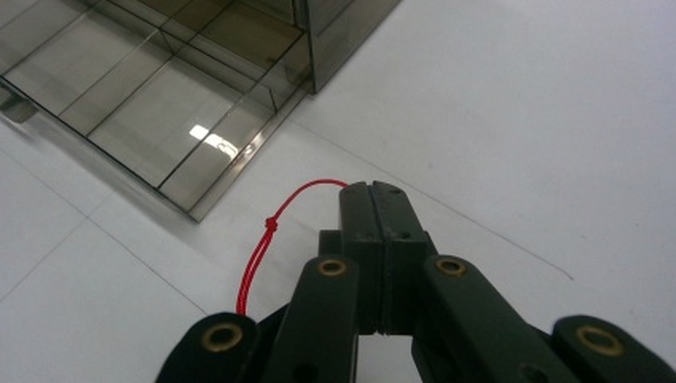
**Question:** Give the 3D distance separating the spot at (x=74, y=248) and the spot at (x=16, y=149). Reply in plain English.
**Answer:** Close to 2.7 in.

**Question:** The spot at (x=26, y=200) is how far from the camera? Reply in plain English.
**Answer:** I'd say 6.2 in.

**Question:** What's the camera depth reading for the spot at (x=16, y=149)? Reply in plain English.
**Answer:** About 6.7 in from the camera.

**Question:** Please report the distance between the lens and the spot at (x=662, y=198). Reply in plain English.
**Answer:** Its depth is about 6.0 in.

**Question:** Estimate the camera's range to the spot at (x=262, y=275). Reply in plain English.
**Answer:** The camera is 5.5 in from the spot at (x=262, y=275).

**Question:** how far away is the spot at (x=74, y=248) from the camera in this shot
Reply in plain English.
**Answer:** 5.8 in or so.

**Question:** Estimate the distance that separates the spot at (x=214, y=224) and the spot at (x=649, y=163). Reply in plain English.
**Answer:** Around 7.9 in.

